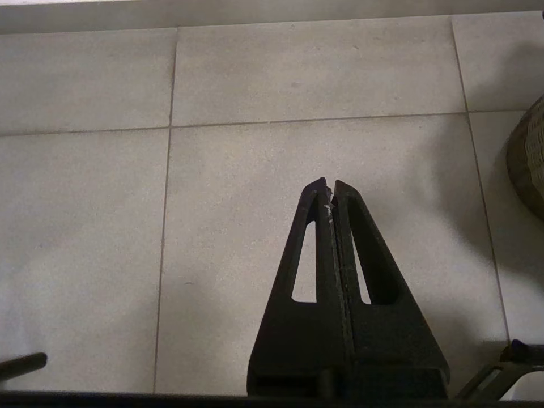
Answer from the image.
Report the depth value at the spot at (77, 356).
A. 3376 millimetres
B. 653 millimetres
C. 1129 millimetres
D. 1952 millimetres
B.
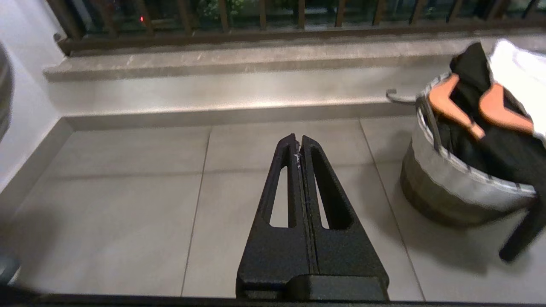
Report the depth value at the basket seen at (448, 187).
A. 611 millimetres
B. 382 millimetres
A.
